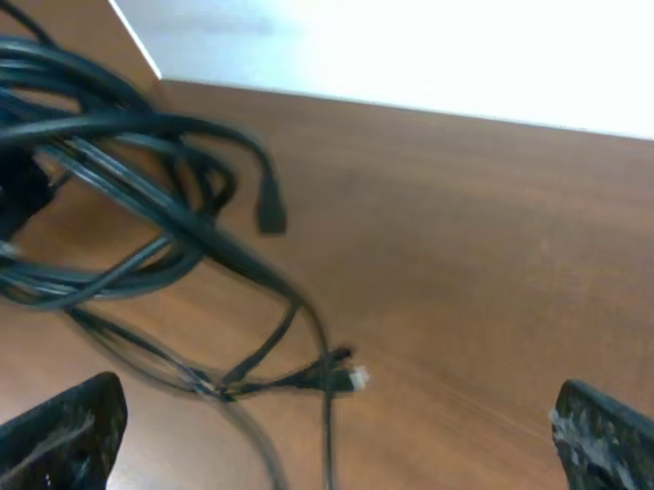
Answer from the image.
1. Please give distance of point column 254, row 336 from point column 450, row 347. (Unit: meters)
0.22 m or so.
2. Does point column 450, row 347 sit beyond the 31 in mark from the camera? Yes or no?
no
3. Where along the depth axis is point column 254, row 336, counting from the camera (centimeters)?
Close to 52 cm.
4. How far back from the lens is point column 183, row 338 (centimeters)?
Roughly 55 cm.
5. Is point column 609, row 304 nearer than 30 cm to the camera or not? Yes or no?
no
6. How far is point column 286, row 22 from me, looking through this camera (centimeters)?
Somewhere near 70 cm.
